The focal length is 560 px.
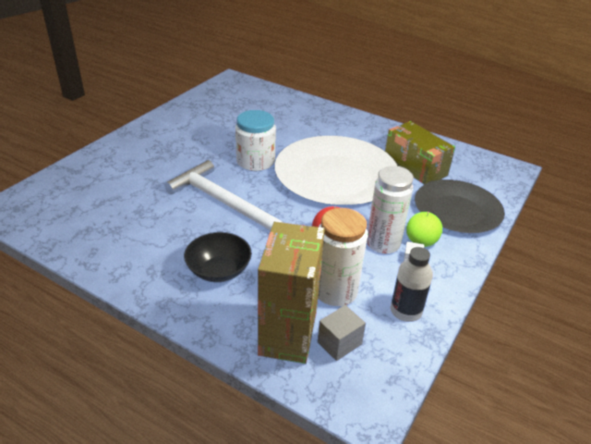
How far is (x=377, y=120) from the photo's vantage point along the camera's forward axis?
136.5 cm

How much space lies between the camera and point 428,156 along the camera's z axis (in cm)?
111.6

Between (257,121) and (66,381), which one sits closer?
(257,121)

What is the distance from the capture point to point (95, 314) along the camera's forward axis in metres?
1.78

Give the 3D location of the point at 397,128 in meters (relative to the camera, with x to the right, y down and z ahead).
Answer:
(0.218, -0.200, 1.188)

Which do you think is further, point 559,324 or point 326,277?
point 559,324

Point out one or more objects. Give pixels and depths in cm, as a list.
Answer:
- plate (331, 168): 118.2 cm
- bowl (218, 256): 95.4 cm
- box (419, 152): 113.2 cm
- jar (389, 209): 91.6 cm

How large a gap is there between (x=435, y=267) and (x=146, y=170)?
61.3 centimetres

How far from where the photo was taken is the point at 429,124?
286.0cm

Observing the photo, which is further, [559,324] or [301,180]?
[559,324]

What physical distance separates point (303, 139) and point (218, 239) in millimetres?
421

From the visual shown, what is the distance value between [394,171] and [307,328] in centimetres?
32.0

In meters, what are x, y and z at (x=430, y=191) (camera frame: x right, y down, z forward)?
(0.272, -0.060, 1.117)

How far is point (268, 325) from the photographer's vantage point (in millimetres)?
754

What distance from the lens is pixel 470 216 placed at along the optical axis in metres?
1.07

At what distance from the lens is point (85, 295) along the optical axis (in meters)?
0.90

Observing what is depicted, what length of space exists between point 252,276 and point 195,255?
0.10 meters

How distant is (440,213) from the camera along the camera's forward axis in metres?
1.08
